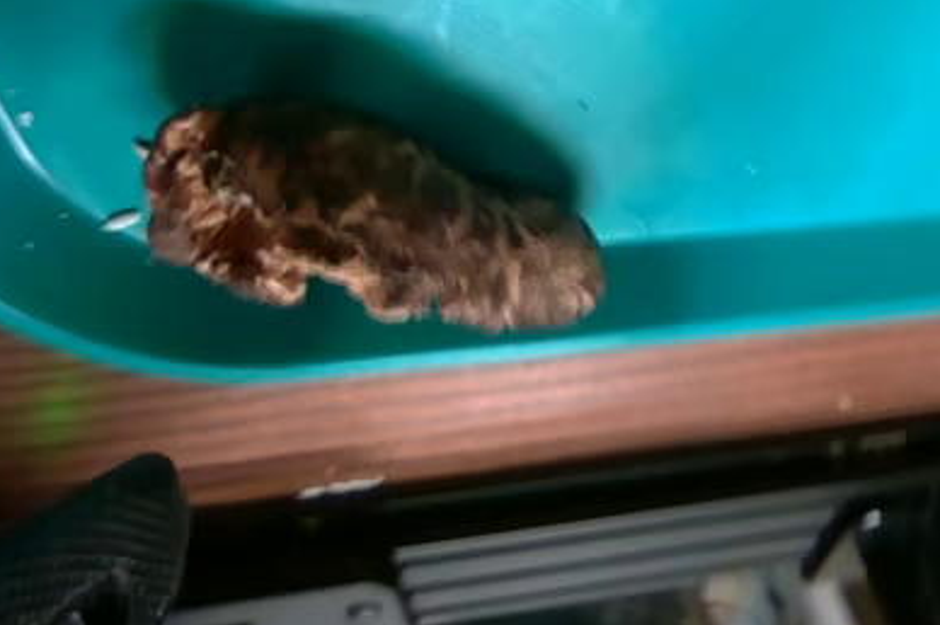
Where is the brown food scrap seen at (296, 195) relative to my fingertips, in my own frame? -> Left by 3.4 centimeters, then up by 3.0 centimeters, then forward by 2.3 centimeters.
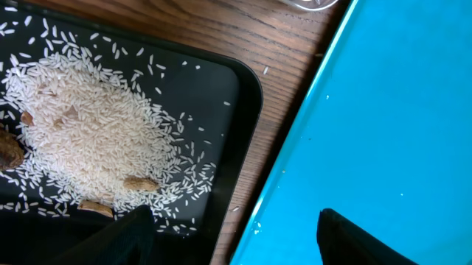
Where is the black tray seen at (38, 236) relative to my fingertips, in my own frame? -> Left by 17.1 centimeters, then down by 9.9 centimeters, then forward by 7.4 centimeters.
